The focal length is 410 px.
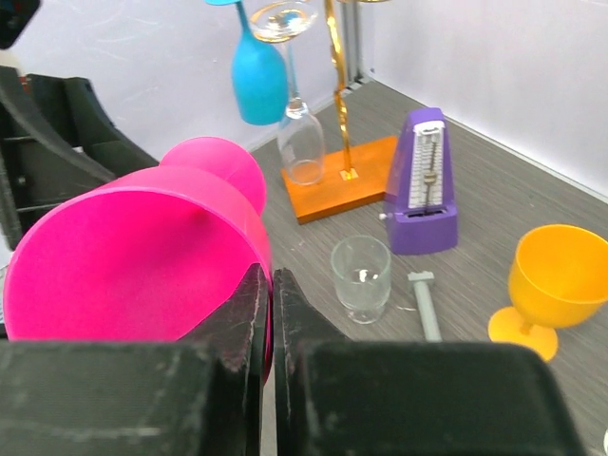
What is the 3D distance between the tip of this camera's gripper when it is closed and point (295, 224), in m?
0.521

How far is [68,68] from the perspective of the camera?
1.928ft

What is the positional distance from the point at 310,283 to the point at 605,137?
456 mm

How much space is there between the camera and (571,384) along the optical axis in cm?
46.9

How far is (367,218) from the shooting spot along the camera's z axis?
2.154 ft

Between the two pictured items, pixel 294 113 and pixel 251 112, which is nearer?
pixel 294 113

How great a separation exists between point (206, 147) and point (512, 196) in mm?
538

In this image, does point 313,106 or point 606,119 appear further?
point 313,106

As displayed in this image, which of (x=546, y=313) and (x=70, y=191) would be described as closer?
(x=70, y=191)

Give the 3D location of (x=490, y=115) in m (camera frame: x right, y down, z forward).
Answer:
(0.318, -0.193, 0.720)

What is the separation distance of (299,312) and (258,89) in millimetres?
471

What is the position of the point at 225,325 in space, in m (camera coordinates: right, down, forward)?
(-0.017, 0.021, 0.089)

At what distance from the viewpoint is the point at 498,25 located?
0.621 metres

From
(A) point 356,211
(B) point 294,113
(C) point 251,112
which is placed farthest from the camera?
(A) point 356,211

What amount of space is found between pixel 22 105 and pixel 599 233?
26.49 inches

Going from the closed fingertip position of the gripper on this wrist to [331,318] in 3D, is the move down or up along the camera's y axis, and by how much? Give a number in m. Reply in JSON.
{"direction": "down", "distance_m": 0.105}

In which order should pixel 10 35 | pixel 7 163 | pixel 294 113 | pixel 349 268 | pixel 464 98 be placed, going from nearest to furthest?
1. pixel 7 163
2. pixel 10 35
3. pixel 294 113
4. pixel 349 268
5. pixel 464 98

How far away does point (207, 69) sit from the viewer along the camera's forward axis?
0.728 meters

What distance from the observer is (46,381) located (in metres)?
0.031

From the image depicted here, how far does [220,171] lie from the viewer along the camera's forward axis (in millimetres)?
256

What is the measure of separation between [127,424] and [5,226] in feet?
0.797

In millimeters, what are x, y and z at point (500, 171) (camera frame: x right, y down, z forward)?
(314, -91, 677)

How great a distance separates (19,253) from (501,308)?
0.546 m

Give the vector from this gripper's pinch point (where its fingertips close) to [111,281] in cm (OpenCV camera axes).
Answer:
(-6.1, 0.3, 0.4)

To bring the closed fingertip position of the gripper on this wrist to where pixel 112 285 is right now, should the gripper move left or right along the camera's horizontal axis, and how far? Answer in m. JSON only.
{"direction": "left", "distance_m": 0.061}

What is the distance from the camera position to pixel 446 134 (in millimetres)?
490

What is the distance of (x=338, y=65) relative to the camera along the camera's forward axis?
1.683 ft
